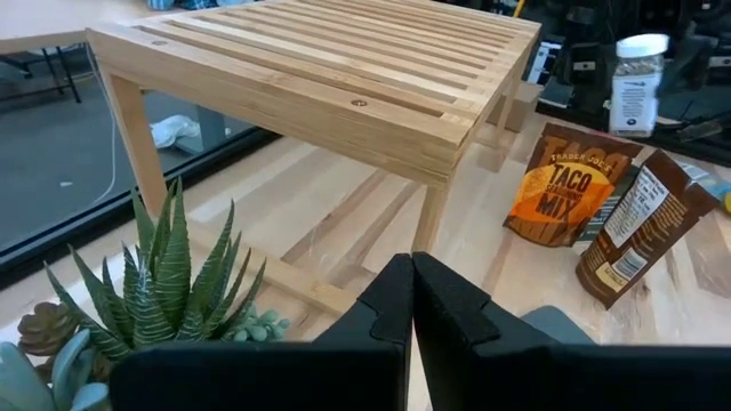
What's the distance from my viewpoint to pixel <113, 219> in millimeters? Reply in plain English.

Pixel <113, 219> lies at roughly 354 millimetres from the camera.

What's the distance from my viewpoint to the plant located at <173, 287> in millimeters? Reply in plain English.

The plant located at <173, 287> lies at roughly 181 millimetres from the camera.

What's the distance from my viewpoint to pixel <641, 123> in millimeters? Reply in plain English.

Pixel <641, 123> lies at roughly 422 millimetres from the camera.

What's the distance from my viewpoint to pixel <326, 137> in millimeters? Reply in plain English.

Pixel <326, 137> lies at roughly 199 millimetres from the camera.

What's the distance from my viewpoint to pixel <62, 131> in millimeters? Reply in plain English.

Pixel <62, 131> lies at roughly 2148 millimetres from the camera.

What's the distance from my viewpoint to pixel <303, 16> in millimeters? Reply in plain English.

Pixel <303, 16> lies at roughly 337 millimetres from the camera.

